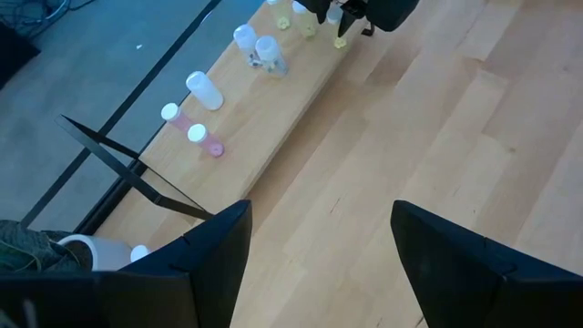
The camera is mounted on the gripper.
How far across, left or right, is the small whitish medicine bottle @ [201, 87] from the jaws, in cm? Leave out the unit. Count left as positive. +14.9
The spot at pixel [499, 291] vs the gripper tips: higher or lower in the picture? lower
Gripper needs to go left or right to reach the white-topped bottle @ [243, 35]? left
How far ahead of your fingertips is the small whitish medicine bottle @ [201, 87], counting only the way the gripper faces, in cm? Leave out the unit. 35.2
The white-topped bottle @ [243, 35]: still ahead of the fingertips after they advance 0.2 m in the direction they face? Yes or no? yes
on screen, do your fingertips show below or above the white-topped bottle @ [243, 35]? below
